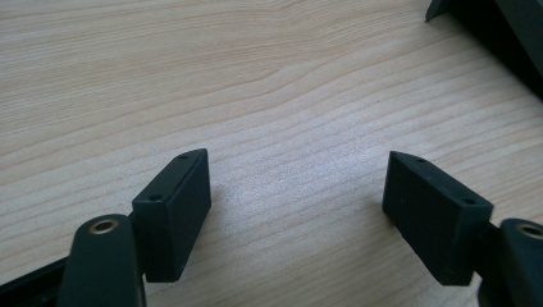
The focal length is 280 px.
the spot at (361, 46) depth (centimetres): 15.8
the spot at (439, 40) observed depth (centimetres): 16.3
closest between the spot at (121, 82) and the spot at (299, 229): spot at (299, 229)
camera range gap the spot at (350, 18) over the spot at (398, 269) (centimetres): 6.5
lens-to-spot at (268, 60) distance (centimetres): 15.2
